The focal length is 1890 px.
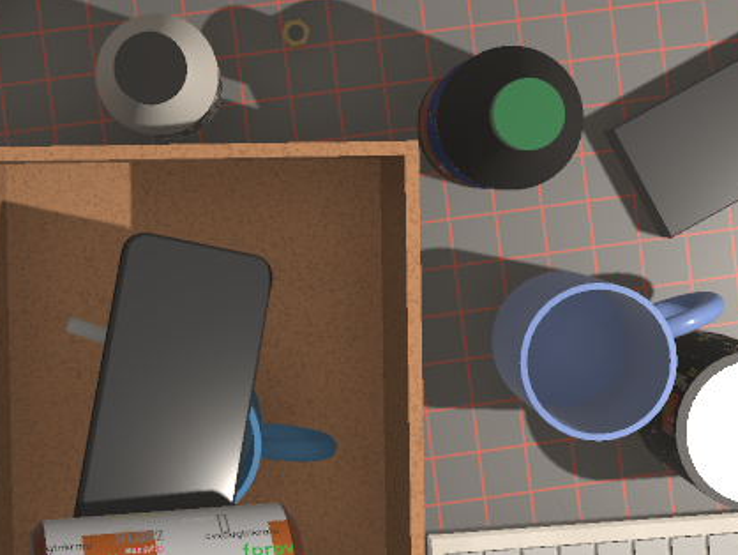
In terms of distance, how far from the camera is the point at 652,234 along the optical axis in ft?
3.189

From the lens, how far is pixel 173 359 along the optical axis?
850 mm

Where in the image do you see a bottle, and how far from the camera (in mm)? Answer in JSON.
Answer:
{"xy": [159, 76], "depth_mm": 782}

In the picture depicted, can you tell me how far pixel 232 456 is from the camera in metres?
0.857

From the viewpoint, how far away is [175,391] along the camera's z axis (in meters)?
0.849

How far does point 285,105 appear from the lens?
37.70 inches

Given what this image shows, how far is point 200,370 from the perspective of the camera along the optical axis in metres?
0.854

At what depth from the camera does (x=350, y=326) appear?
0.963 meters

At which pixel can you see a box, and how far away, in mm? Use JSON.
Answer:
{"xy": [731, 131], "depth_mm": 944}
